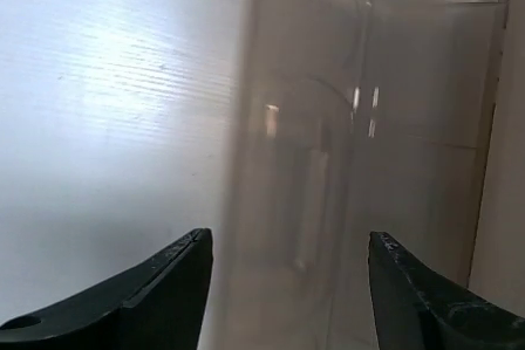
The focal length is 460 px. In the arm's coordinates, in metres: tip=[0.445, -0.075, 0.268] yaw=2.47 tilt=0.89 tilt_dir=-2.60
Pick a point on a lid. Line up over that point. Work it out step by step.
Lid: pixel (326, 138)
Going straight down, the gripper lands at: (183, 190)
Offset right in the image ≈ 0.127 m
Offset up in the image ≈ 0.044 m
Image right, in the arm's axes = (cos(yaw), sin(yaw)) = (cos(2.47), sin(2.47)) = (-0.783, 0.622)
Image up, in the arm's axes = (-sin(yaw), cos(yaw)) = (-0.622, -0.783)
Move = offset right × image right + offset up × image up = 0.127 × (-0.783, 0.622) + 0.044 × (-0.622, -0.783) = (-0.127, 0.045) m
Goal = tip + move = (0.445, -0.075) + (-0.127, 0.045) = (0.318, -0.030) m
Length of the move = √((-0.127)² + 0.045²) = 0.135 m
Lined up to begin with (within 0.02 m)? 0.135 ≥ 0.02, so no
